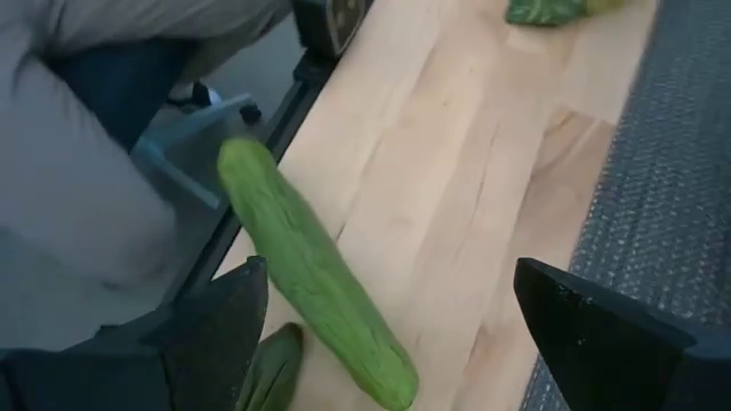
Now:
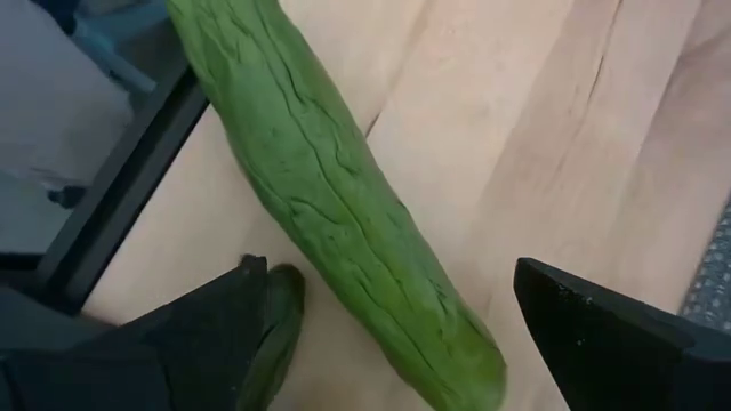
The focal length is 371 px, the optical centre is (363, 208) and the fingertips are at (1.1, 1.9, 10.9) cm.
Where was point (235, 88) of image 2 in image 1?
[258, 225]
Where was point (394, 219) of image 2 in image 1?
[347, 291]
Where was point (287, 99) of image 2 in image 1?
[285, 229]
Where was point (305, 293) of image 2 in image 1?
[303, 341]
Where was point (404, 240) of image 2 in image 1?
[350, 300]
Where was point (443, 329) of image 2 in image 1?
[374, 350]
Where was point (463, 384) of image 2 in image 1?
[385, 380]
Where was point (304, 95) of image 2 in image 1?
[294, 225]
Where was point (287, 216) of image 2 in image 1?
[290, 294]
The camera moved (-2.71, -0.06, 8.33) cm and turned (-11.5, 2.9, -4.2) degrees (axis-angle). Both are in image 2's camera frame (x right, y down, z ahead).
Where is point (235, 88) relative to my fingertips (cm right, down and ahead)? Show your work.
Same point in image 1: (258, 225)
Lens distortion: small
With the camera's turn undone = (258, 225) rotated by (11.5, -2.9, 4.2) degrees = (238, 141)
Parallax in y = 141 - 88 = 53 px
Pixels from centre = 141 - 208 = -67 px
Depth = (focal length * move down - pixels from centre * move ahead) / parallax = (371 * (-0.06) - (-67) * 8.33) / 53 = (-22.26 - (-558.11)) / 53 = 535.85 / 53 = 10.1 cm
Right of the camera = (x - centre x) * depth / focal length = (235 - 363) * 10.1 / 371 = -3.5 cm
Down from the camera = (y - centre y) * depth / focal length = (88 - 208) * 10.1 / 371 = -3.3 cm
Offset = (right, down, depth) - fingertips = (-3.5, -3.3, 10.1) - (1.1, 1.9, 10.9) = (-4.6, -5.2, -0.8) cm
Between the fingers? no
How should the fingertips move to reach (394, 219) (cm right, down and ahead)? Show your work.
Same point in image 1: (347, 291)
Lens distortion: small
With the camera's turn undone = (347, 291) rotated by (11.5, -2.9, 4.2) degrees = (325, 213)
Parallax in x = 325 - 394 = -69 px
Pixels from centre = 325 - 363 = -38 px
Depth = (focal length * move right - pixels from centre * move ahead) / parallax = (371 * (-2.71) - (-38) * 8.33) / (-69) = (-1005.41 - (-316.54)) / (-69) = -688.87 / (-69) = 10.0 cm
Right of the camera = (x - centre x) * depth / focal length = (394 - 363) * 10.0 / 371 = 0.8 cm
Down from the camera = (y - centre y) * depth / focal length = (219 - 208) * 10.0 / 371 = 0.3 cm
Offset = (right, down, depth) - fingertips = (0.8, 0.3, 10.0) - (1.1, 1.9, 10.9) = (-0.3, -1.6, -0.9) cm
Between the fingers? maybe
